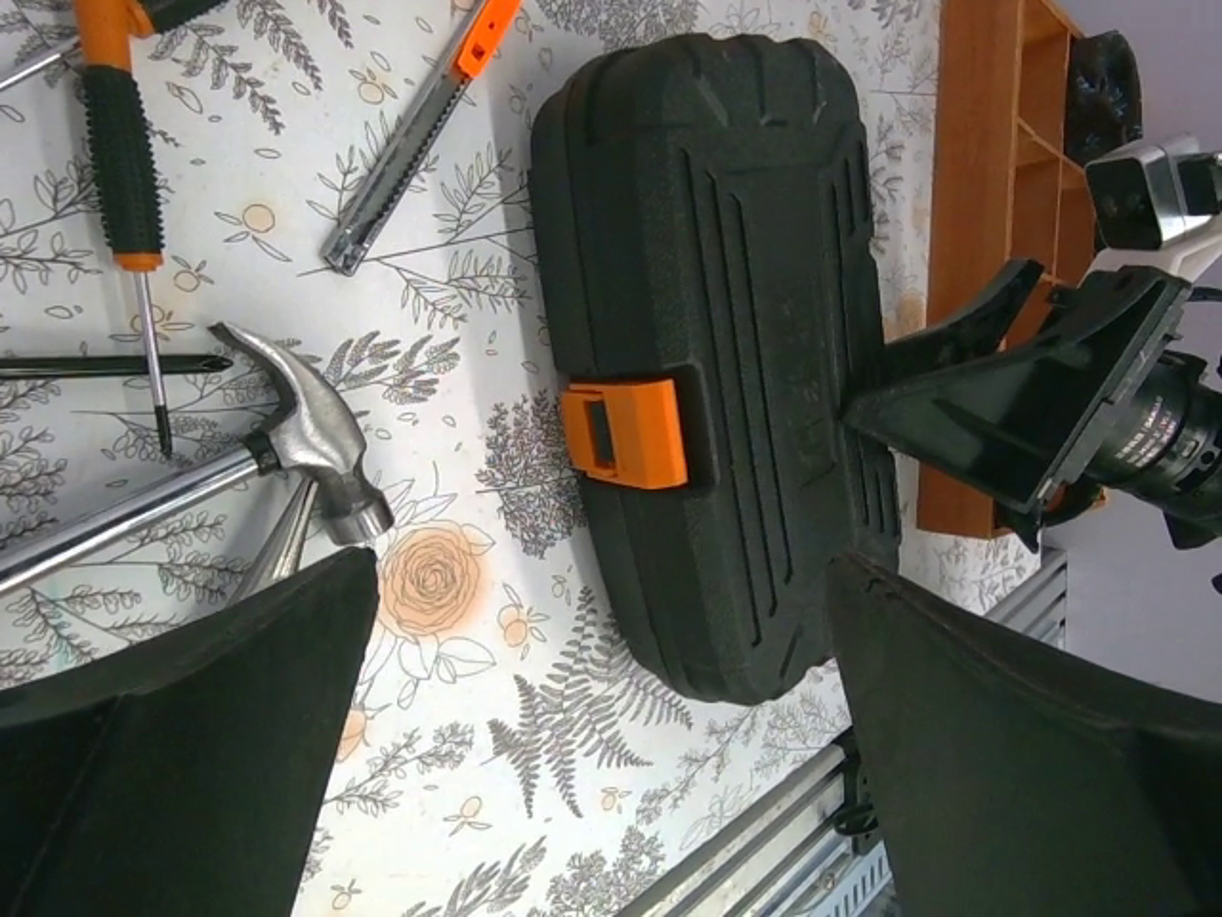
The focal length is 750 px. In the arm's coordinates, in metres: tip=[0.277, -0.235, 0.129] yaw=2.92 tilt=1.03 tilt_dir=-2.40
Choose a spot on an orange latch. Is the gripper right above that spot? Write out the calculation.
Orange latch: pixel (621, 425)
Going straight down, the gripper lands at: (370, 507)
Offset right in the image ≈ 0.079 m
Offset up in the image ≈ 0.024 m
Image right, in the arm's axes = (cos(yaw), sin(yaw)) = (cos(2.92), sin(2.92)) = (-0.976, 0.220)
Image up, in the arm's axes = (-sin(yaw), cos(yaw)) = (-0.220, -0.976)
Move = offset right × image right + offset up × image up = 0.079 × (-0.976, 0.220) + 0.024 × (-0.220, -0.976) = (-0.082, -0.006) m
Goal = tip + move = (0.277, -0.235) + (-0.082, -0.006) = (0.195, -0.241) m
Length of the move = √((-0.082)² + (-0.006)²) = 0.082 m
Lined up (within 0.02 m)? 0.082 ≥ 0.02, so no
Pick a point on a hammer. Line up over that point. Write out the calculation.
Hammer: pixel (312, 438)
Going straight down, the gripper lands at: (370, 507)
Offset right in the image ≈ -0.016 m
Offset up in the image ≈ 0.021 m
Image right, in the arm's axes = (cos(yaw), sin(yaw)) = (cos(2.92), sin(2.92)) = (-0.976, 0.220)
Image up, in the arm's axes = (-sin(yaw), cos(yaw)) = (-0.220, -0.976)
Move = offset right × image right + offset up × image up = -0.016 × (-0.976, 0.220) + 0.021 × (-0.220, -0.976) = (0.011, -0.024) m
Goal = tip + move = (0.277, -0.235) + (0.011, -0.024) = (0.288, -0.259) m
Length of the move = √(0.011² + (-0.024)²) = 0.026 m
Already lined up (within 0.02 m)? 0.026 ≥ 0.02, so no
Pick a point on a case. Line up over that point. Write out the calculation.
Case: pixel (701, 167)
Going straight down, the gripper lands at: (370, 507)
Offset right in the image ≈ 0.091 m
Offset up in the image ≈ 0.107 m
Image right, in the arm's axes = (cos(yaw), sin(yaw)) = (cos(2.92), sin(2.92)) = (-0.976, 0.220)
Image up, in the arm's axes = (-sin(yaw), cos(yaw)) = (-0.220, -0.976)
Move = offset right × image right + offset up × image up = 0.091 × (-0.976, 0.220) + 0.107 × (-0.220, -0.976) = (-0.112, -0.084) m
Goal = tip + move = (0.277, -0.235) + (-0.112, -0.084) = (0.165, -0.319) m
Length of the move = √((-0.112)² + (-0.084)²) = 0.140 m
Already lined up (within 0.02 m)? 0.140 ≥ 0.02, so no
